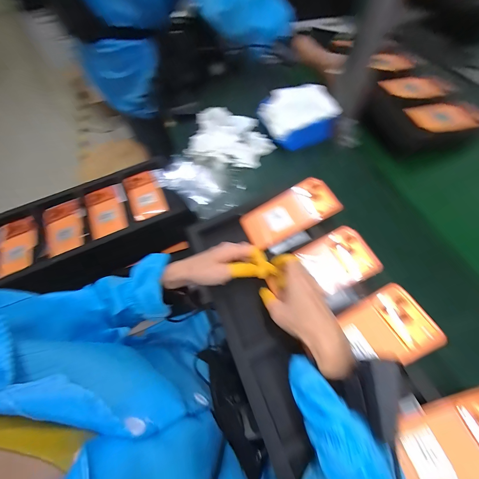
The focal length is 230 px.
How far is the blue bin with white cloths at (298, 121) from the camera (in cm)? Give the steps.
Opposite edges: (257, 113), (341, 113)
Actual size ≈ 19.6 cm
Size in the image = 341 - 257 = 84 px
Depth = focal length · actual size / size in the image = 230 · 19.6 / 84 = 53.7 cm
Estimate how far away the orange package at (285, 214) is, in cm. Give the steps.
Opposite edges: (247, 237), (331, 190)
Actual size ≈ 17.9 cm
Size in the image = √((331 - 247)² + (237 - 190)²) = 96 px
Depth = focal length · actual size / size in the image = 230 · 17.9 / 96 = 42.9 cm
